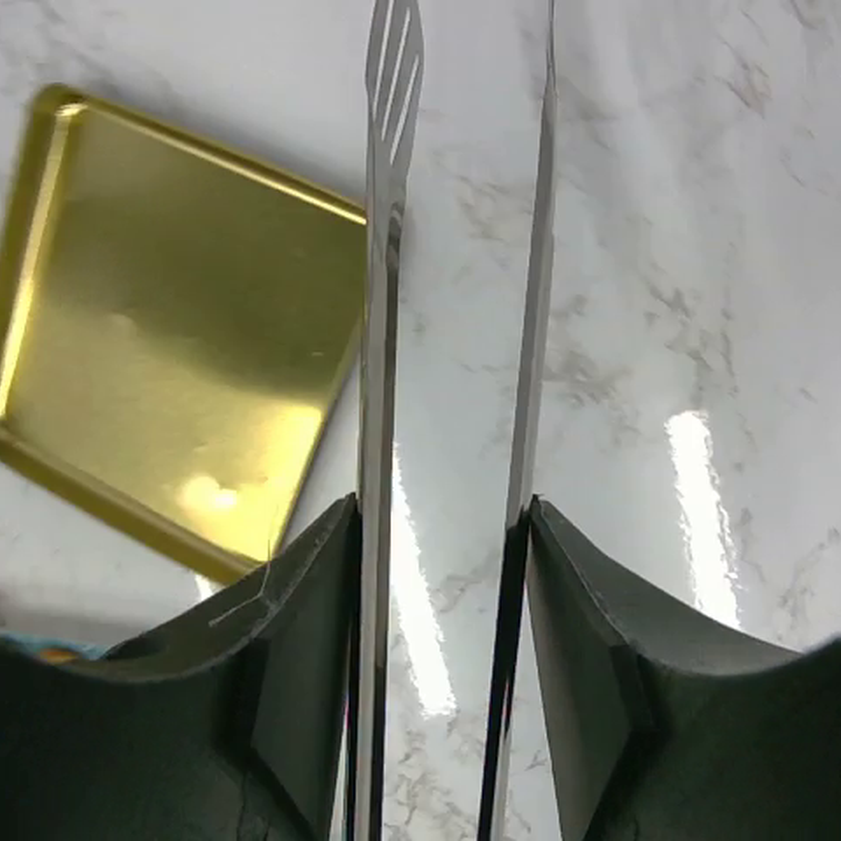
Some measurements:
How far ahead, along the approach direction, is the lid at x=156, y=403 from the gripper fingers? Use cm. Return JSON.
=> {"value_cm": 12.9}
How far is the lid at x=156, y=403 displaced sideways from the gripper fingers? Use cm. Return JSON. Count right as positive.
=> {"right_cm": -13.2}
